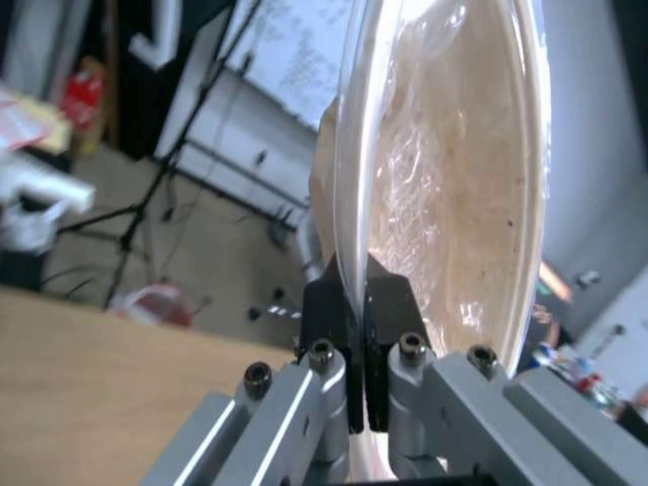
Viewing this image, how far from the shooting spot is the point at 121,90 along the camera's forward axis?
2003 mm

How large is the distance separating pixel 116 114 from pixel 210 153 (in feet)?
1.962

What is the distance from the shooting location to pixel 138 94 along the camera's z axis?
2047 mm

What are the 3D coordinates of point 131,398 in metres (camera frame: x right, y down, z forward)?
(-0.264, 0.159, 0.445)

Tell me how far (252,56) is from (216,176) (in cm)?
74.8

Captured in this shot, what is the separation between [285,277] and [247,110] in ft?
3.119

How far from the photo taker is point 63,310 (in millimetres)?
467

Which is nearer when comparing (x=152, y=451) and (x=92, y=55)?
(x=152, y=451)

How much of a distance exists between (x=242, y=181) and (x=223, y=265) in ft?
2.272

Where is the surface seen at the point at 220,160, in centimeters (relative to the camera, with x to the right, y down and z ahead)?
(-76.8, -46.9, 242.5)

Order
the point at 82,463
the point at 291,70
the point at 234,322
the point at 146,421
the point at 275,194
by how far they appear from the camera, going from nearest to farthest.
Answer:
the point at 82,463
the point at 146,421
the point at 234,322
the point at 291,70
the point at 275,194

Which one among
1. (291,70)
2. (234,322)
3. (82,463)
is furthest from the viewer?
(291,70)

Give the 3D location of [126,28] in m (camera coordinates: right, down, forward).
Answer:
(-1.148, -0.948, 1.877)

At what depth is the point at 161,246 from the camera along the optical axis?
1.810 meters

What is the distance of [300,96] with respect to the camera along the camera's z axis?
2.268m

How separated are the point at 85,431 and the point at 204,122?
2.119 metres

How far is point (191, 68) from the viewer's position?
2.085 metres

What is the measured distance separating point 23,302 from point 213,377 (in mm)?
274

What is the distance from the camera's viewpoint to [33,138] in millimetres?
766

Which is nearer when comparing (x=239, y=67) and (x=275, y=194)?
(x=239, y=67)

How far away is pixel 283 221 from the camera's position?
2858 millimetres

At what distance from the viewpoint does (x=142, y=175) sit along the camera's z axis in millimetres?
2131

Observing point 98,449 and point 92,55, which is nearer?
point 98,449
